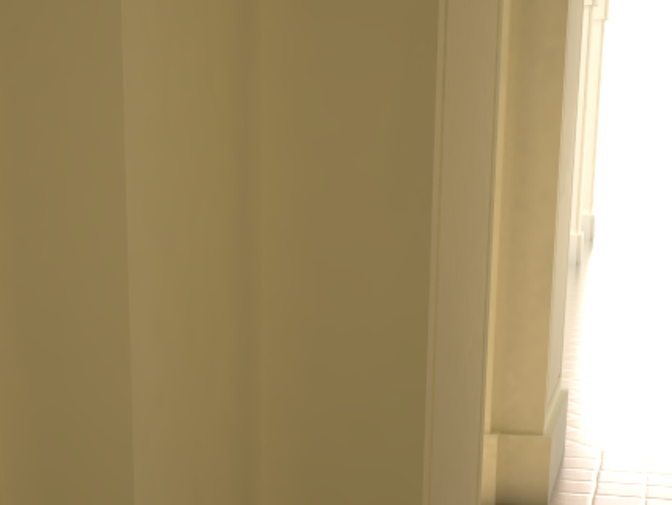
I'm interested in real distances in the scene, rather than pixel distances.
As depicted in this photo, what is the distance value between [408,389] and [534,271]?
4509mm

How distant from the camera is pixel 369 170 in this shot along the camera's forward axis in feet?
12.0

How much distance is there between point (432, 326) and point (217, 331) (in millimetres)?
649

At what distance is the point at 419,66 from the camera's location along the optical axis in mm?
3612

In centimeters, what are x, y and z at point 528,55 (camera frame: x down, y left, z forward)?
(-105, -104, 800)

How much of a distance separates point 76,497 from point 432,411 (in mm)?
1285

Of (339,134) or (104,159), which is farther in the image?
(339,134)

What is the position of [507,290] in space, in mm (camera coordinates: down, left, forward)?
(229, -981, 8141)

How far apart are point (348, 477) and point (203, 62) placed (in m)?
1.21

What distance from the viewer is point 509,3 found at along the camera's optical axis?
7.90 metres

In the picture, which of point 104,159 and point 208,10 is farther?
point 208,10

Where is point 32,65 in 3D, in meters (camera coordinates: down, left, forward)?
(-0.36, 0.60, 2.78)

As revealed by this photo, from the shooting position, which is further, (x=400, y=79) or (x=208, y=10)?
(x=400, y=79)

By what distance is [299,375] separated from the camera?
3759mm

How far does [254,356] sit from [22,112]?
1.14m

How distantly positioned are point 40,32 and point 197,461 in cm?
106

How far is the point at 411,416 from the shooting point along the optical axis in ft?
12.1

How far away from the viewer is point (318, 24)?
3657 millimetres

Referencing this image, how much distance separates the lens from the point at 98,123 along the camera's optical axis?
2.76 m

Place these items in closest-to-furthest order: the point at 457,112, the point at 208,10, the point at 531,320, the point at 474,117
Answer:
the point at 208,10 < the point at 457,112 < the point at 474,117 < the point at 531,320

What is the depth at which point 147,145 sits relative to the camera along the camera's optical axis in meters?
2.87

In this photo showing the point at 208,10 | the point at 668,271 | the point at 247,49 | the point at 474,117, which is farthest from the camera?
the point at 668,271

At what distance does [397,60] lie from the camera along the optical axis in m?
3.62
